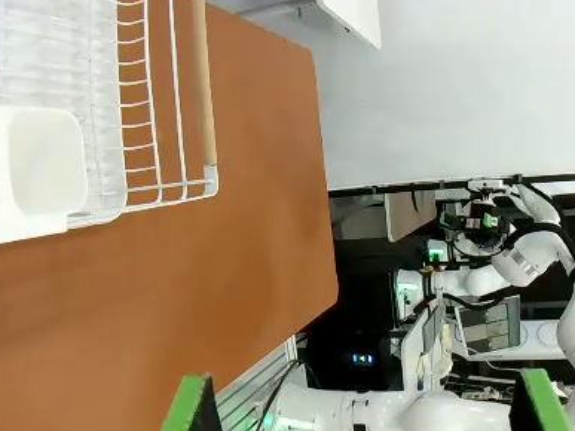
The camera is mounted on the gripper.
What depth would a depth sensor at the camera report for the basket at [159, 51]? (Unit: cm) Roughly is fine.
Roughly 69cm.
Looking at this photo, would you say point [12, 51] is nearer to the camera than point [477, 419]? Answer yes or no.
Yes.
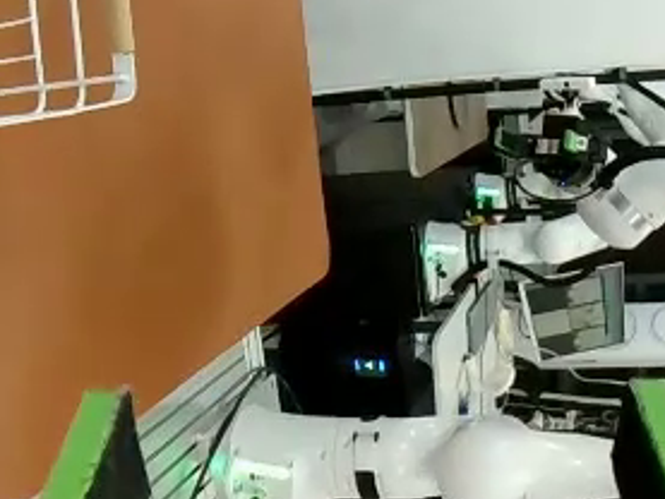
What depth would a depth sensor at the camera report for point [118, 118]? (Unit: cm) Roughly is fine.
Roughly 76cm.
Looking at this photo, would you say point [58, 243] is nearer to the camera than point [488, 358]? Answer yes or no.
Yes.
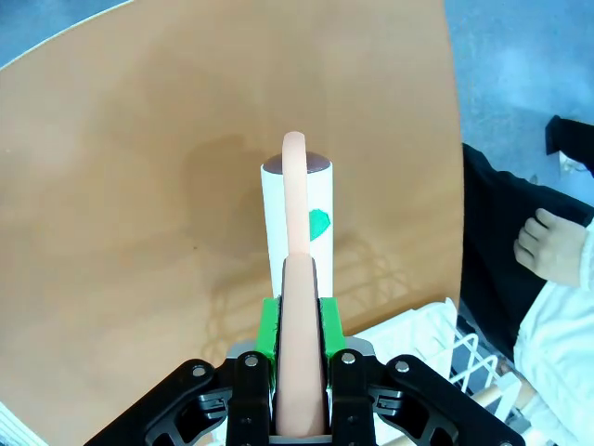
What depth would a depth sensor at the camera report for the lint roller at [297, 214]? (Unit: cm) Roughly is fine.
Roughly 15cm.
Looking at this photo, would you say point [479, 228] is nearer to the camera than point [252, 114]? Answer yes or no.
No.
